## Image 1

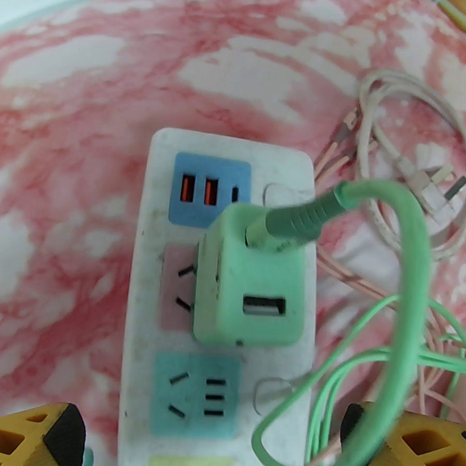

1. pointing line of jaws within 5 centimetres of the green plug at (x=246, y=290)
Yes
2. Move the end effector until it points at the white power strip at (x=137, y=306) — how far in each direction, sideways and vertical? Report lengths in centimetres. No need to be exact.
left 2, up 0
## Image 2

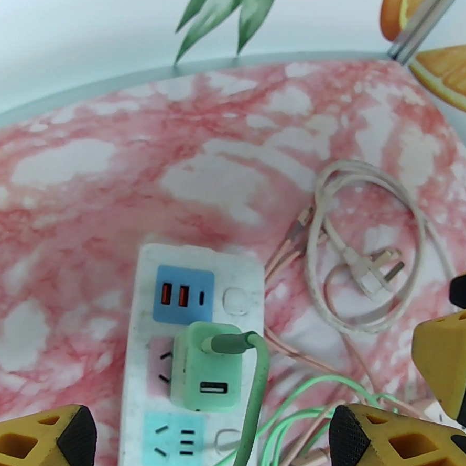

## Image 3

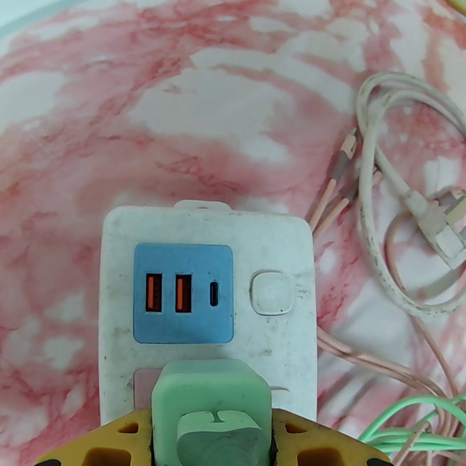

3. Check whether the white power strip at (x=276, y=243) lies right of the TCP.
Yes
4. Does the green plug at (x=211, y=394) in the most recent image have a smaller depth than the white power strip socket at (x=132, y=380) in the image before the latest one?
Yes
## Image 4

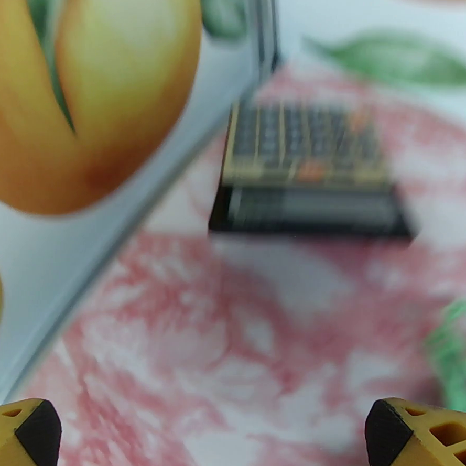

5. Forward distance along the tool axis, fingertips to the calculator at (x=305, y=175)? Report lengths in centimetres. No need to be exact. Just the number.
20
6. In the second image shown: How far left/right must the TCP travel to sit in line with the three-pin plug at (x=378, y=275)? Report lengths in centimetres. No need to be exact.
right 14
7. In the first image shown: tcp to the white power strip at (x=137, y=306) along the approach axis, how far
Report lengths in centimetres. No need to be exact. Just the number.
5
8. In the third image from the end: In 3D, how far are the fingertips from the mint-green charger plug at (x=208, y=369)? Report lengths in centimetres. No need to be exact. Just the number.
5
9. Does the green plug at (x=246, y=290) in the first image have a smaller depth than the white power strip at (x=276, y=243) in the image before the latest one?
Yes
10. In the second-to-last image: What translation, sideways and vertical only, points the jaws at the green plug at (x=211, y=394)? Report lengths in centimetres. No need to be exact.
right 0, up 2
